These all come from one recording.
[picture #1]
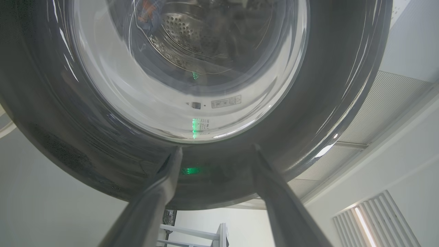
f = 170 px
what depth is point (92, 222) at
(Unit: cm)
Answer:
65.4 cm.
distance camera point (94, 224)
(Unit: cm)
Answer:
65.8 cm.
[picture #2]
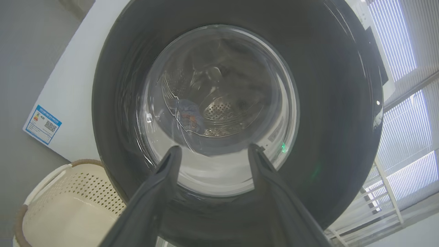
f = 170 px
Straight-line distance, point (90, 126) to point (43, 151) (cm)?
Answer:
17.9 cm.
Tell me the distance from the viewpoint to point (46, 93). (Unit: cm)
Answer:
35.7 cm.
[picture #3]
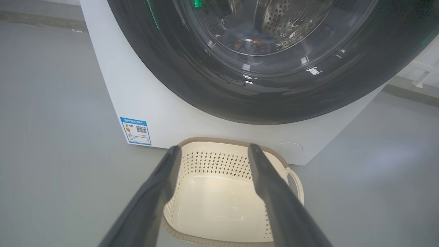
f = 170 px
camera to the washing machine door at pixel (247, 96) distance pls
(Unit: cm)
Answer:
30.9 cm.
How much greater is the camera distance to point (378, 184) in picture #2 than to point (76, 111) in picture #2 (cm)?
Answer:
97.0 cm.
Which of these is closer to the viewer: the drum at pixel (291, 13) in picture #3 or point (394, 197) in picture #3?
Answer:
The drum at pixel (291, 13) in picture #3.
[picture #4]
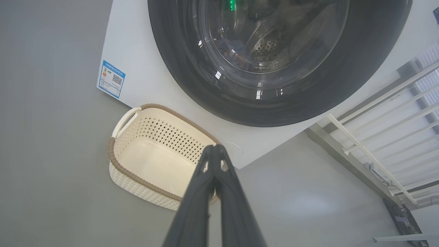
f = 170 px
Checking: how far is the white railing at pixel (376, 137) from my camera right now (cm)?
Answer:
133.0 cm.
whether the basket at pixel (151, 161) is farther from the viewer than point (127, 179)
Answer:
Yep.
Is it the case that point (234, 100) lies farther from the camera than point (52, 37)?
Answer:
Nope.
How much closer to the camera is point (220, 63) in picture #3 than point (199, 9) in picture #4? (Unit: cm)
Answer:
4.6 cm.
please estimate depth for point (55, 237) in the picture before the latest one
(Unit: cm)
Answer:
31.7 cm.
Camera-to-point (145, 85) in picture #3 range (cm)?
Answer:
33.5 cm.
